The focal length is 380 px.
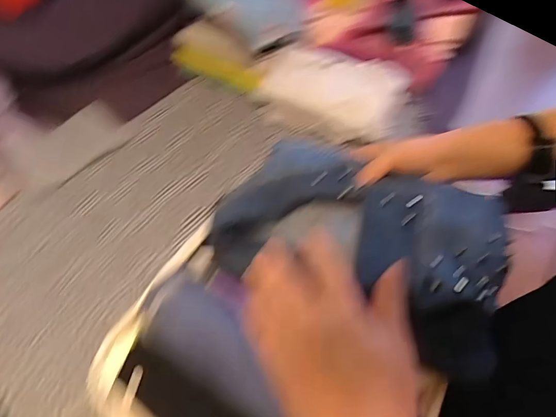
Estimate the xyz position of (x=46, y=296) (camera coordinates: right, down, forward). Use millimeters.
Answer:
(-442, 168, 725)

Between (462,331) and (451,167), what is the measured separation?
202 millimetres

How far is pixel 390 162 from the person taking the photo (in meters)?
0.426

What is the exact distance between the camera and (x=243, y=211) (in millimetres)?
392

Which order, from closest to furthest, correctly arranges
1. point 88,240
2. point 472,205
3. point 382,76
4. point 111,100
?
1. point 472,205
2. point 88,240
3. point 382,76
4. point 111,100

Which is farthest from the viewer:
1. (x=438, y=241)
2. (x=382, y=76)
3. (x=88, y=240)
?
(x=382, y=76)

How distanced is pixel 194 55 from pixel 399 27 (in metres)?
0.553

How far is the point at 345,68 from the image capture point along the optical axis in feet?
2.917

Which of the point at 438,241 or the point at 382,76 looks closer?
the point at 438,241

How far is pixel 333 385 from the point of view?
0.237 m

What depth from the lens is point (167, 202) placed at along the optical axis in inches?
34.45

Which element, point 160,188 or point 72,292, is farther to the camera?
point 160,188

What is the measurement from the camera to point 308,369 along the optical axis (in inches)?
9.61

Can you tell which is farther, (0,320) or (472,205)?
(0,320)

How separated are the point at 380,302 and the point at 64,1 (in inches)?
42.60

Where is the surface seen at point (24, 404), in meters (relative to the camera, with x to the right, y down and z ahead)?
(-0.394, 0.305, 0.590)

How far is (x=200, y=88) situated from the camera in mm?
1013

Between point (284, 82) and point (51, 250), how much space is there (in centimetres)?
65.3

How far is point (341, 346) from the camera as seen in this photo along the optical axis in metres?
0.252

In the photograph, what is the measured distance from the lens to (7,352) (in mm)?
646

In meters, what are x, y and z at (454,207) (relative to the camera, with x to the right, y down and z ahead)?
(0.181, -0.001, 0.388)

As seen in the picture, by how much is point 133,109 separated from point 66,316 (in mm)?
738

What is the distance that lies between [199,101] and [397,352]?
0.919 meters
